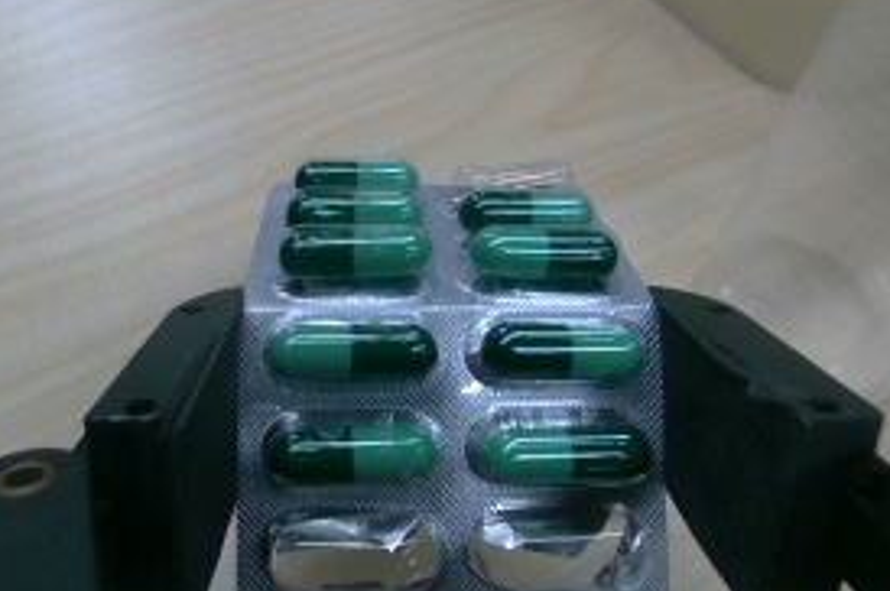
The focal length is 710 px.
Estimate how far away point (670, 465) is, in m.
0.090
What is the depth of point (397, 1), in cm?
24.3
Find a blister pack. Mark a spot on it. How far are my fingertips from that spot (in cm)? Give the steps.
Where the fingertips would meet: at (453, 339), depth ≈ 11.4 cm
Blister pack: at (453, 511), depth ≈ 8.6 cm
Forward = object depth - fingertip depth = 8.6 - 11.4 = -2.8 cm
Right of the fingertips ≈ -0.2 cm
Down from the fingertips ≈ 1.9 cm
Total distance = √(forward² + right² + down²) = √((-2.8)² + (-0.2)² + 1.9²) = 3.4 cm
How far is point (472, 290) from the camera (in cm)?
9.4
